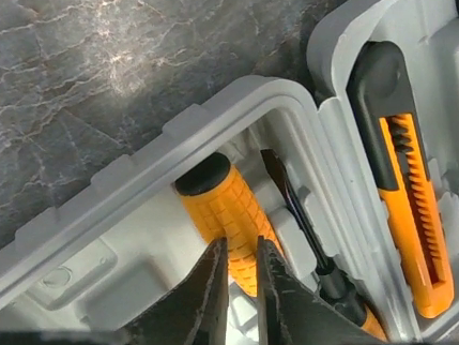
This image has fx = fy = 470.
Give the horizontal offset in the image from the fingertips to the thick orange-handled screwdriver at (219, 203).
left by 6 millimetres
To grab the orange-and-black knife at (381, 95), do I steer left or right?
A) right
B) left
A
